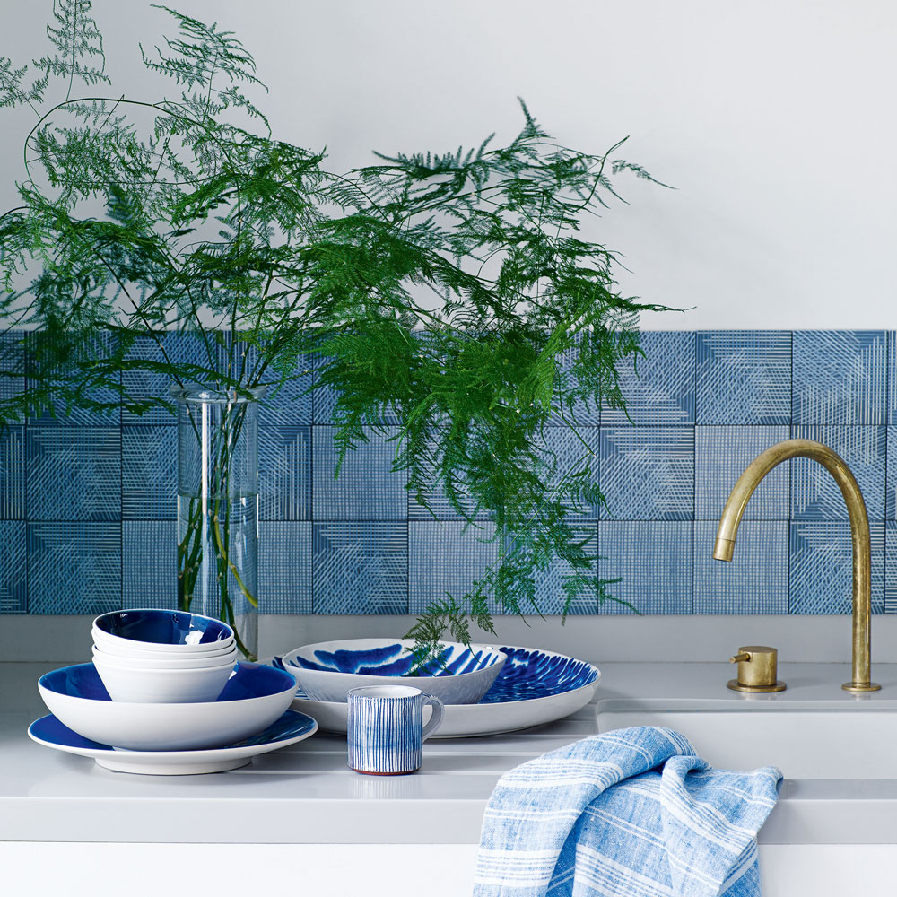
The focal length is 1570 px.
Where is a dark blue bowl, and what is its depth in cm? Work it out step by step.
Pixel: (163, 628)
Edge pixels: (93, 622), (231, 631)
Span in pixels = √((231 − 93)² + (631 − 622)²) = 138 px
True span ≈ 14.6 cm
Distance = focal length × true span ÷ span in pixels = 1570 × 14.6 ÷ 138 = 166.1 cm
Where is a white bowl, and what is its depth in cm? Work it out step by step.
Pixel: (169, 720)
Edge pixels: (50, 711), (285, 709)
Span in pixels = √((285 − 50)² + (711 − 709)²) = 235 px
True span ≈ 23.4 cm
Distance = focal length × true span ÷ span in pixels = 1570 × 23.4 ÷ 235 = 156.3 cm
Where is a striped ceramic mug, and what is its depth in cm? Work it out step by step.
Pixel: (388, 728)
Edge pixels: (353, 769), (421, 691)
Span in pixels = √((421 − 353)² + (769 − 691)²) = 103 px
True span ≈ 10.3 cm
Distance = focal length × true span ÷ span in pixels = 1570 × 10.3 ÷ 103 = 157.0 cm
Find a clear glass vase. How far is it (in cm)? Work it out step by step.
Pixel: (220, 508)
Edge pixels: (212, 389), (244, 656)
Span in pixels = √((244 − 212)² + (656 − 389)²) = 269 px
True span ≈ 31.0 cm
Distance = focal length × true span ÷ span in pixels = 1570 × 31.0 ÷ 269 = 180.9 cm
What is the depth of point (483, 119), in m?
2.050
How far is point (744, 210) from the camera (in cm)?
205.8
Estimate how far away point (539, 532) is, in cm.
204.4
